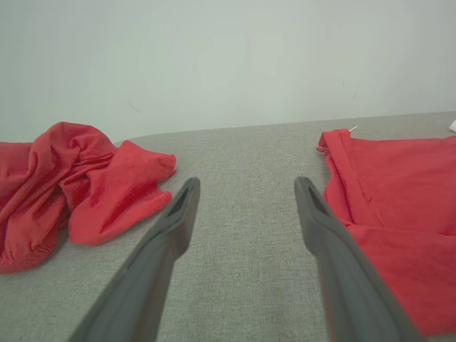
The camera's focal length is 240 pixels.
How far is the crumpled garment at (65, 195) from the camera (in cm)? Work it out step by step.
Physical size ≈ 11.9 cm
Edges: (44, 133), (82, 243)
Apparent size = √((82 - 44)² + (243 - 133)²) = 116 px
Depth = focal length · physical size / apparent size = 240 · 11.9 / 116 = 24.6 cm
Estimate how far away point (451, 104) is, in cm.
61.9
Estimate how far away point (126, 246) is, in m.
0.233
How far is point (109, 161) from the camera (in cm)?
28.2
